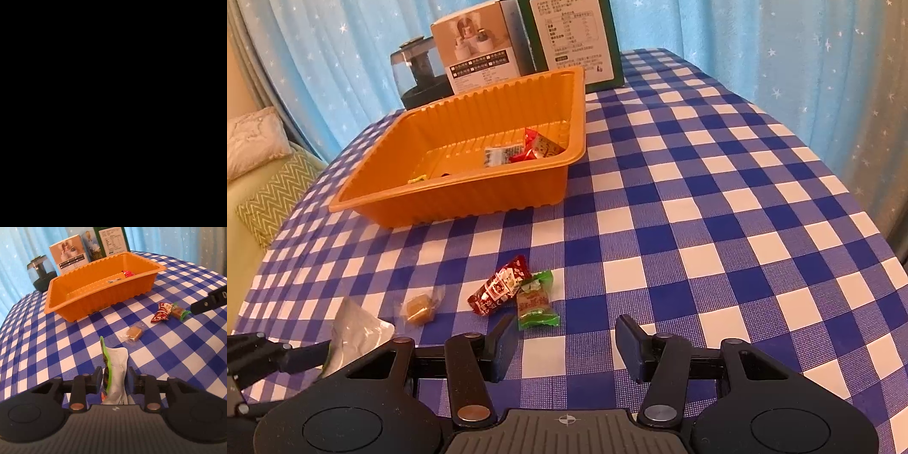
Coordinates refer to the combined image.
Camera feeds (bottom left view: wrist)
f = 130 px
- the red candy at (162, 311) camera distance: 22 centimeters
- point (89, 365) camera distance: 20 centimeters
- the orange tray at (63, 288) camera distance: 37 centimeters
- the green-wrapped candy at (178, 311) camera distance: 21 centimeters
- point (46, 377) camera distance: 20 centimeters
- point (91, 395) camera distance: 17 centimeters
